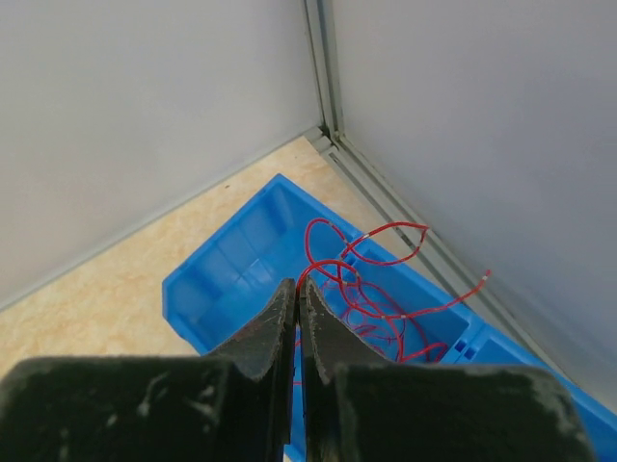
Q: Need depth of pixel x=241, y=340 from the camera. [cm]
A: I'd estimate 8.6 cm.
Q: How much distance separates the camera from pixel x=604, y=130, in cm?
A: It's roughly 27.0 cm from the lens.
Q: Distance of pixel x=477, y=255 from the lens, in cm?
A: Roughly 51.4 cm.
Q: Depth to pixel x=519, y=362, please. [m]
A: 0.355 m, roughly.
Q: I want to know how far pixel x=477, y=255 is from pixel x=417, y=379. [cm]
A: That's roughly 53.0 cm.
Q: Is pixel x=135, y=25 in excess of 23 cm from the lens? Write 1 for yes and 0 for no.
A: 1
